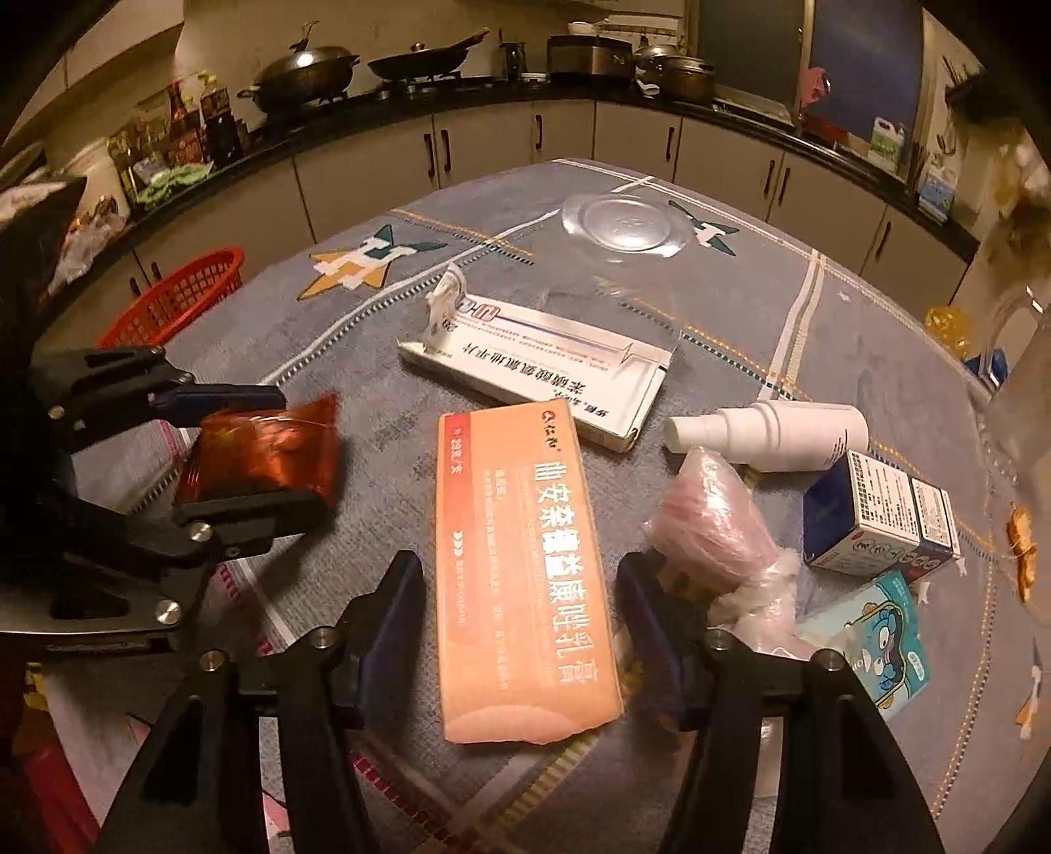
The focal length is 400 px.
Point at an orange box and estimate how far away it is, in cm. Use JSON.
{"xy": [527, 665], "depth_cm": 9.2}
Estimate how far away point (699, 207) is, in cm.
32.9
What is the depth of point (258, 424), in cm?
12.2
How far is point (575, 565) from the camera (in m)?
0.106
